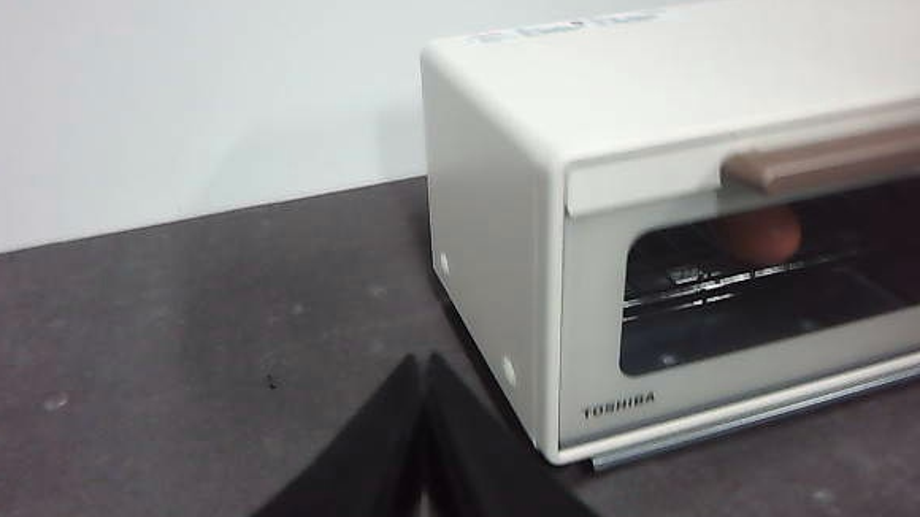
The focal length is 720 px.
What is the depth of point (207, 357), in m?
0.525
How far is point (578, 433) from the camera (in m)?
0.380
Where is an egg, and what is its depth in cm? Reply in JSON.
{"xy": [763, 248], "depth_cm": 37.1}
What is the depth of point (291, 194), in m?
0.746
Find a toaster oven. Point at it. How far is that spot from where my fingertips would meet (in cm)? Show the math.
Where the fingertips would meet: pixel (430, 373), depth ~ 12.3 cm
Toaster oven: pixel (674, 191), depth ~ 32.1 cm
Ahead = object depth - fingertip depth = 32.1 - 12.3 = 19.8 cm
Right of the fingertips ~ 11.0 cm
Down from the fingertips ~ -3.4 cm
Straight-line distance = sqrt(ahead**2 + right**2 + down**2) = sqrt(19.8**2 + 11.0**2 + (-3.4)**2) = 22.9 cm
